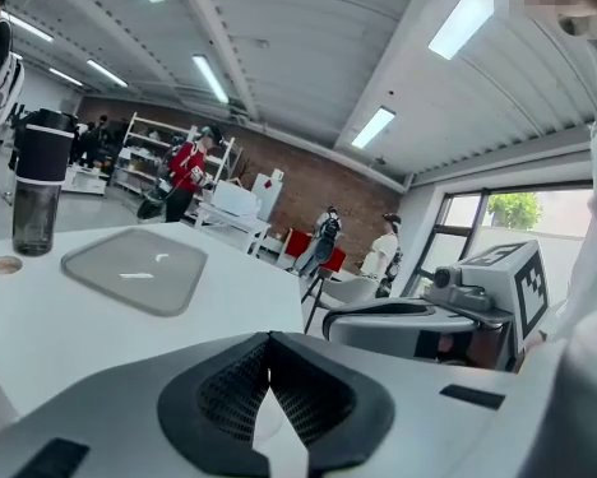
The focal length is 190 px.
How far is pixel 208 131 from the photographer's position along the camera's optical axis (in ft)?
5.371

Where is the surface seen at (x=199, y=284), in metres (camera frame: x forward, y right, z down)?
(0.413, -0.231, 0.111)

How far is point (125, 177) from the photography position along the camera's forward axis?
365.6 cm

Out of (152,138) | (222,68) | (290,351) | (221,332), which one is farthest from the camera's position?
(152,138)

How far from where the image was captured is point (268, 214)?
3.723m

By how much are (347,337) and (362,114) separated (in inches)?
134.49

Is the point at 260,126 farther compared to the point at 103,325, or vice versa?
the point at 260,126

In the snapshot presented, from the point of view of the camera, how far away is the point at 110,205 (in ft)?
7.812

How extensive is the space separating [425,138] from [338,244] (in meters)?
2.711

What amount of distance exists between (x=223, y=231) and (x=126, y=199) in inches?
124.09

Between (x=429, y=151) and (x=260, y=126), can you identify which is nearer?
(x=429, y=151)

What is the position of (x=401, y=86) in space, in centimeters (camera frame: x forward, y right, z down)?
(181.7, 126.6, -176.8)

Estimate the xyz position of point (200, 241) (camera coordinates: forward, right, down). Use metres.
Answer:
(0.711, -0.390, 0.012)

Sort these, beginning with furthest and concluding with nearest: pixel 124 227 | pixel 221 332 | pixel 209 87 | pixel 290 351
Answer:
pixel 209 87, pixel 124 227, pixel 221 332, pixel 290 351

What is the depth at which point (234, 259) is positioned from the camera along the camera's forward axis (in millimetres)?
703

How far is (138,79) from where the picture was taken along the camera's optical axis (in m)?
2.892

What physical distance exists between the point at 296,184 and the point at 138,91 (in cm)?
513.3

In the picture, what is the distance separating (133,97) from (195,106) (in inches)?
94.12

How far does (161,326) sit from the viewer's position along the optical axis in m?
0.239

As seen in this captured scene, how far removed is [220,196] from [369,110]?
2524 mm

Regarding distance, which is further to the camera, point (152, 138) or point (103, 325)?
point (152, 138)

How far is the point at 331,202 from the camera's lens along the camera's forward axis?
14.224ft

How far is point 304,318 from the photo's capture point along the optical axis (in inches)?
85.82
